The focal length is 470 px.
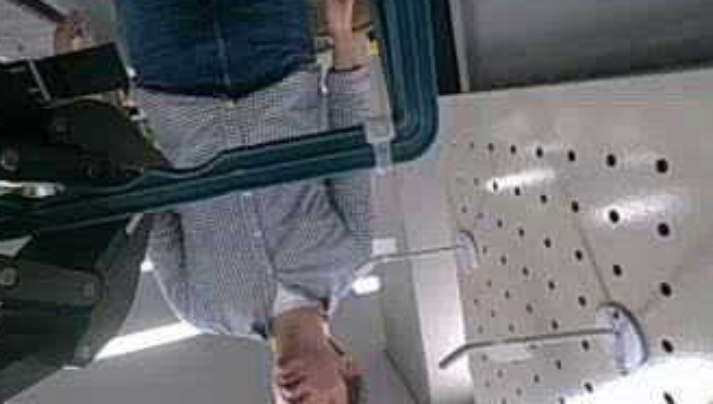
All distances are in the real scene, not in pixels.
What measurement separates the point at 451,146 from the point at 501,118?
88 mm

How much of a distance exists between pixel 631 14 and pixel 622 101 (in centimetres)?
5.5

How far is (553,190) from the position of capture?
10.94 inches

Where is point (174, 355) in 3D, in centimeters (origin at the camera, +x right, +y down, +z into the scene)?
(-140.3, 119.0, 366.3)

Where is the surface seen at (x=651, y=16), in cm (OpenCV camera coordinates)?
(14.2, -9.0, 22.3)

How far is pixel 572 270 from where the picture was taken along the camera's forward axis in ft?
0.905

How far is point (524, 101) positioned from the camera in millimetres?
287

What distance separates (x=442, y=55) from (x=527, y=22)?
0.104m

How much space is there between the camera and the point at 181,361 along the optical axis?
3.569 m

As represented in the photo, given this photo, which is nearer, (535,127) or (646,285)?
(646,285)

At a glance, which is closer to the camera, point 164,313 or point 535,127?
point 535,127

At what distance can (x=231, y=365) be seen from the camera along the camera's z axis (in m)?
3.438

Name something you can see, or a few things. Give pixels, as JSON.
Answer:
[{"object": "checked shirt", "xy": [270, 240]}]

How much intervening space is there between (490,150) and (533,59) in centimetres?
6.9

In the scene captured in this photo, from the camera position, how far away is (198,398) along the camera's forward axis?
3152 mm

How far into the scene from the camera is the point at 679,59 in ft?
0.697

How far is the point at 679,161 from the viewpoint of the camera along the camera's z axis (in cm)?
19.2
